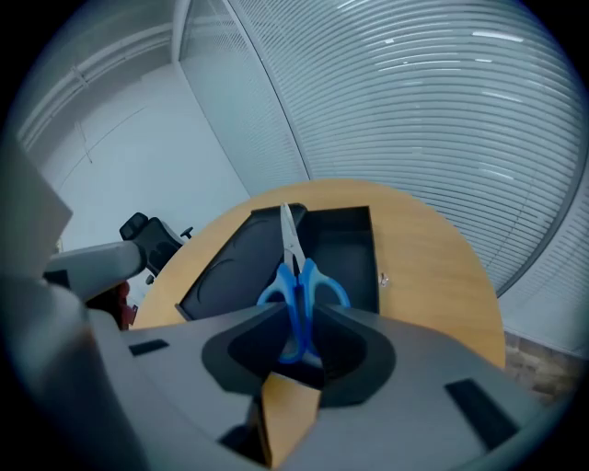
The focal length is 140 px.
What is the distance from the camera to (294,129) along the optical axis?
57.0 centimetres

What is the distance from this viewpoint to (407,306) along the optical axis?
0.446ft

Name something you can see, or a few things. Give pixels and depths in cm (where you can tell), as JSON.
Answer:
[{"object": "table", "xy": [433, 266]}, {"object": "scissors", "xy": [290, 242]}, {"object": "black container", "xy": [351, 246], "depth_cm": 24.4}]

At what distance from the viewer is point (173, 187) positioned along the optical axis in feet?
3.87

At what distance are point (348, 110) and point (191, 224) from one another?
1820 mm

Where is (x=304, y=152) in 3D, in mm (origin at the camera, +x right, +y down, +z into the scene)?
(34, -413, 640)

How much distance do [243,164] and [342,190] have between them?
1.12m

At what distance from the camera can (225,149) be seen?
124.0 centimetres

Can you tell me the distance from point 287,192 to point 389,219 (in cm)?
43.7

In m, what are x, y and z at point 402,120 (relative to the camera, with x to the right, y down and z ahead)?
(0.314, -0.337, 0.283)

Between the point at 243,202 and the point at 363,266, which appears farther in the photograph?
the point at 243,202

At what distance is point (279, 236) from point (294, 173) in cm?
68.8

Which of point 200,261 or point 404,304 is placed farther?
point 200,261

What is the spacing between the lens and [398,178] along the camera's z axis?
16.58 inches

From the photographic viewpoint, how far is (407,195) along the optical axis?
0.30 m

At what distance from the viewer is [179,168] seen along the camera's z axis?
115.1cm

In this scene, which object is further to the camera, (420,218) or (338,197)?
(338,197)

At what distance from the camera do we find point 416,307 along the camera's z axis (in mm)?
130
